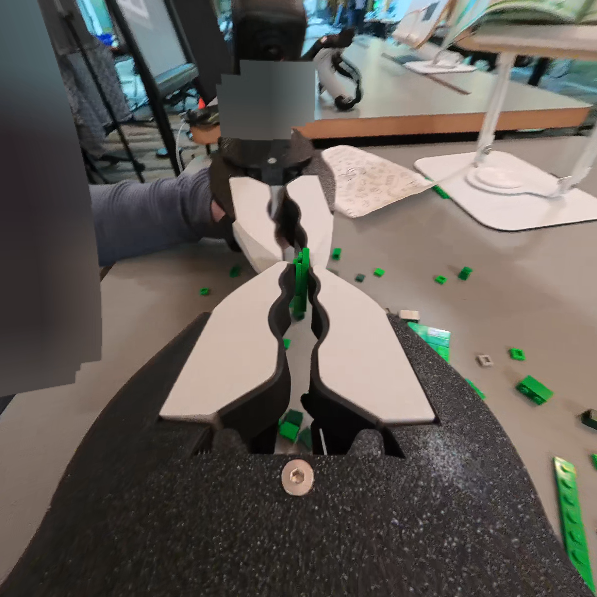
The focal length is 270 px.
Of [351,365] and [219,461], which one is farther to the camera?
[351,365]

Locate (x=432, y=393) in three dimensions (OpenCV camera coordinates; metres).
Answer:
(0.034, 0.024, 0.069)

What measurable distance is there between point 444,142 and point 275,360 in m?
0.62

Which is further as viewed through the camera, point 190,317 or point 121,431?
point 190,317

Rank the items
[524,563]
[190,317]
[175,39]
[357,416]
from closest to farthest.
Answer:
[524,563]
[357,416]
[190,317]
[175,39]

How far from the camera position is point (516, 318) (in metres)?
0.23

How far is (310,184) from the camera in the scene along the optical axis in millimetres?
199

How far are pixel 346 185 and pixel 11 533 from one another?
17.39 inches

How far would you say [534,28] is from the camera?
272 mm

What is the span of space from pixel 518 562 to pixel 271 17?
0.23 m

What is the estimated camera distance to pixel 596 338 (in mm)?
216

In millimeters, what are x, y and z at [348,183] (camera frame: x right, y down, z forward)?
(73, -171, 399)

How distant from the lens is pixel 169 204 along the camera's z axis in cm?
27.8

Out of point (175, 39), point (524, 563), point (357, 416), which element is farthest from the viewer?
point (175, 39)

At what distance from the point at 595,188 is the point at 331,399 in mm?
536

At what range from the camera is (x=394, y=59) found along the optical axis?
3.322ft

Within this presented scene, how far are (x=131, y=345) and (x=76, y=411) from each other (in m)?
0.06

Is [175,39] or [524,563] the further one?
[175,39]

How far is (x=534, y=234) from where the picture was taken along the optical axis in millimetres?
309

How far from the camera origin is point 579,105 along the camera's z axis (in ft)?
1.60

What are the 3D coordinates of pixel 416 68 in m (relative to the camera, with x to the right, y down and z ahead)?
(0.375, -0.733, 0.838)

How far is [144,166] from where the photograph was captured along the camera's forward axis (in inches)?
96.86

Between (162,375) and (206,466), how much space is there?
0.03 m
